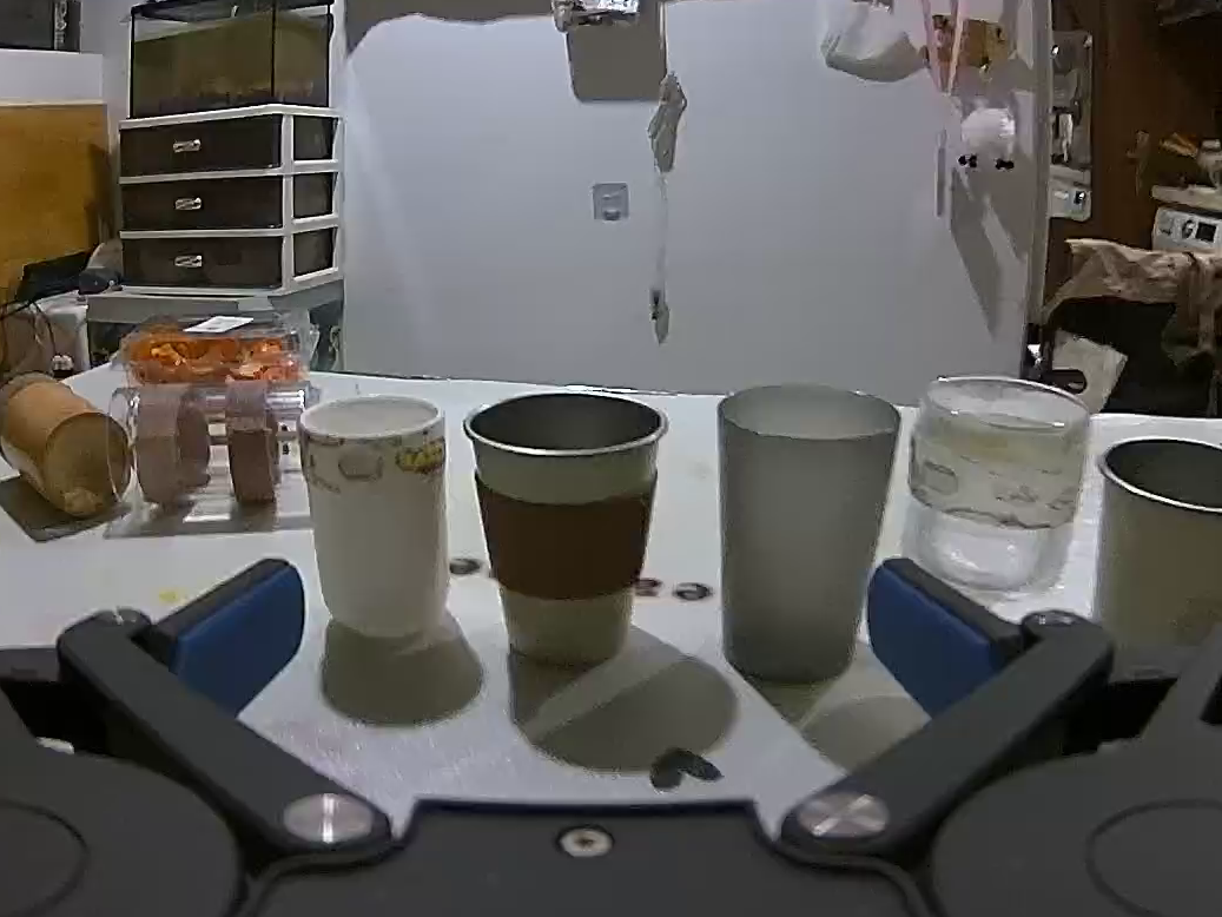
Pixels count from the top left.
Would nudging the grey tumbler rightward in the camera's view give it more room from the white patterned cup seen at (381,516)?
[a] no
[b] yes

[b] yes

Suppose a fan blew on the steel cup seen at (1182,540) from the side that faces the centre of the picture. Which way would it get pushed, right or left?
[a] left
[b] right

[b] right

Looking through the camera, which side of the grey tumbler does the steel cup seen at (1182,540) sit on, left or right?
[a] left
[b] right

[b] right

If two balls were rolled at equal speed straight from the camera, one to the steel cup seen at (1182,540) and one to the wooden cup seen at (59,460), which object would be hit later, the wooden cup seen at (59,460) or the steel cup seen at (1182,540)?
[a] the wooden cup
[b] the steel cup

[a] the wooden cup

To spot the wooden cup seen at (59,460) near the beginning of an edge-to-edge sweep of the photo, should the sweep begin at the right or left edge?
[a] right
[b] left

[b] left

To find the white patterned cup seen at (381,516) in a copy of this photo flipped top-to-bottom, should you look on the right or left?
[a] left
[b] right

[a] left

